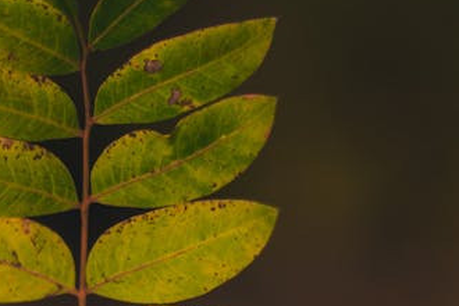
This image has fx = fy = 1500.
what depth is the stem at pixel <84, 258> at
27.6cm
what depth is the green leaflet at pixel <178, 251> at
27.3cm
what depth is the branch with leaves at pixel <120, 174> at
27.4cm
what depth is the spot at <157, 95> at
26.8cm
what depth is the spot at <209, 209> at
27.1cm
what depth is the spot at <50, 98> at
27.2cm
